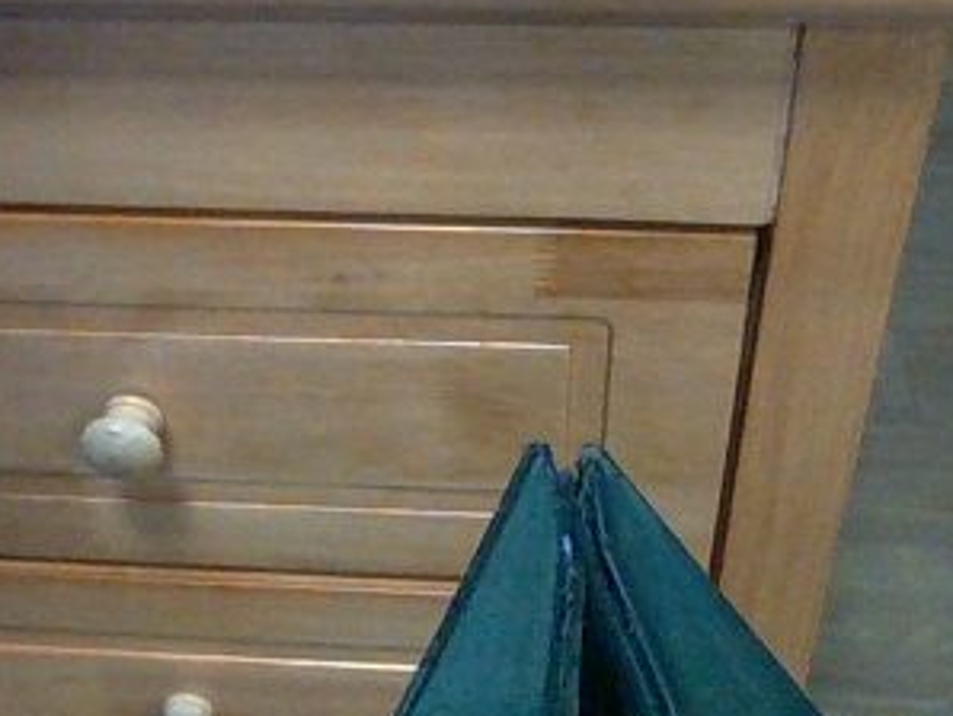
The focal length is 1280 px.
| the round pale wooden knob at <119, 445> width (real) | 0.024 m. |
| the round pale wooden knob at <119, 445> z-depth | 0.379 m. |
